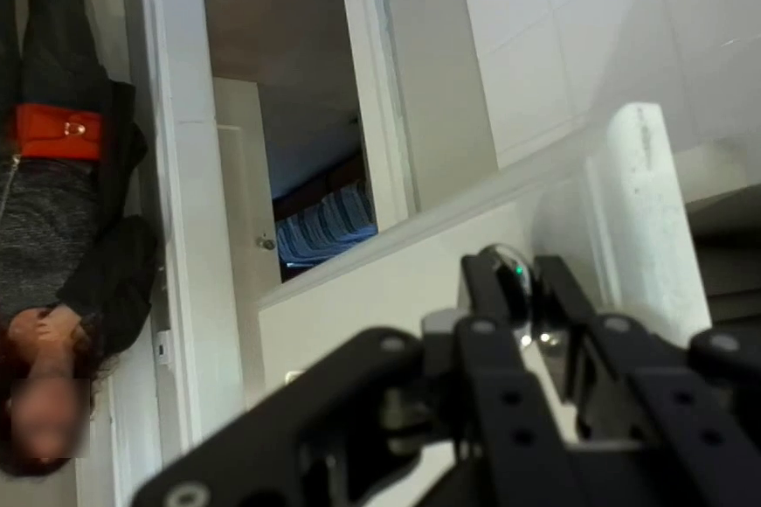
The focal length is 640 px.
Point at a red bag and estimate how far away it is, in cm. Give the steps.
Position in the image: (60, 132)
Edges: (58, 158), (60, 108)
Apparent span = √((60 − 58)² + (158 − 108)²) = 50 px
Physical span ≈ 12.2 cm
Distance = focal length × physical span / apparent span = 640 × 12.2 / 50 = 156.2 cm
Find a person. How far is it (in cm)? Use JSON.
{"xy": [25, 230], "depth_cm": 149.2}
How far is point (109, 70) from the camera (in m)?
1.928
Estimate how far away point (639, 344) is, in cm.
12.1
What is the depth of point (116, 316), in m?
1.596
